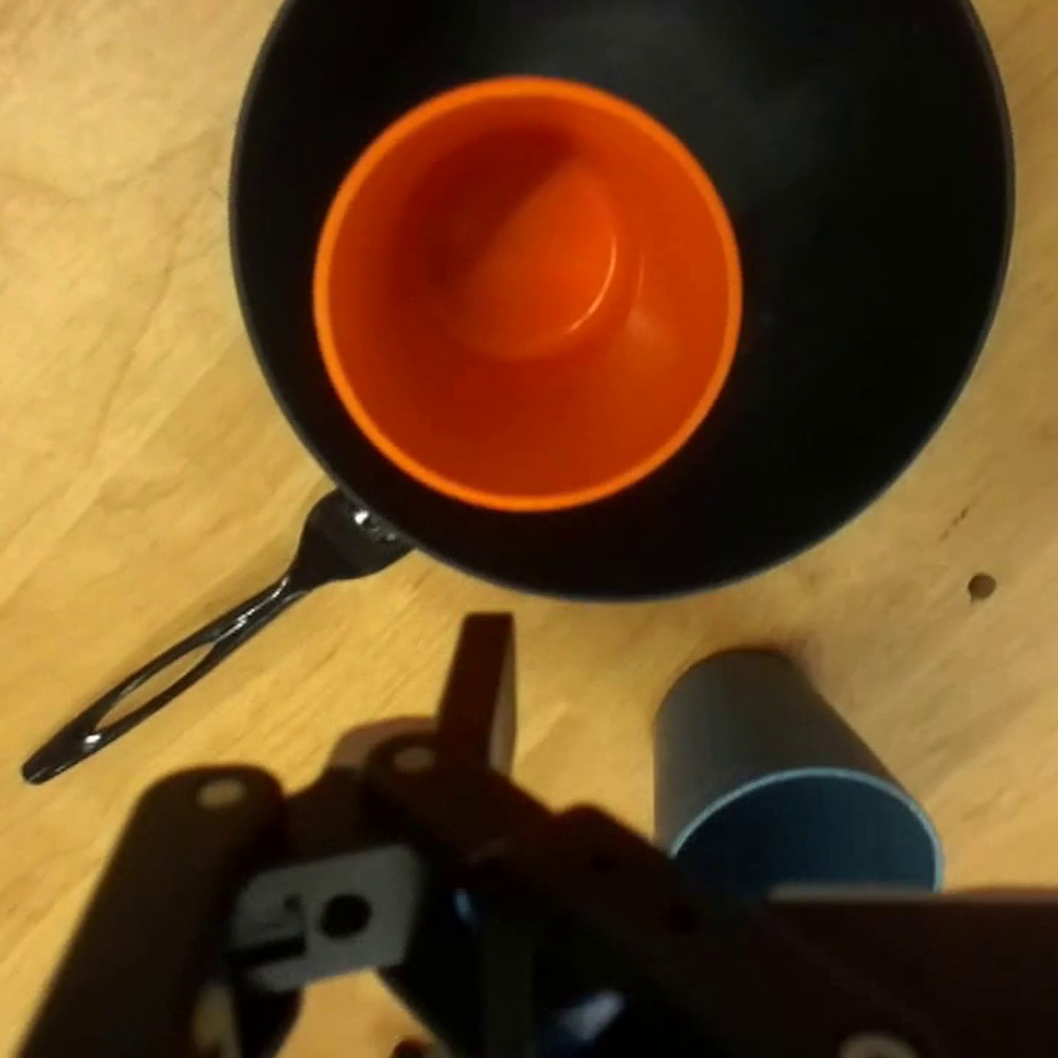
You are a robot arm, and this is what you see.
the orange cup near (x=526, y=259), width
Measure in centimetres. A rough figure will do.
8 centimetres

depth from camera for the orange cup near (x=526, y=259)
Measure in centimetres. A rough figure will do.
28 centimetres

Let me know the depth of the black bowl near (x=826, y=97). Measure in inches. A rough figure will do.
11 inches

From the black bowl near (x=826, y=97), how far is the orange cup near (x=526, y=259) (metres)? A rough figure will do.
0.08 metres

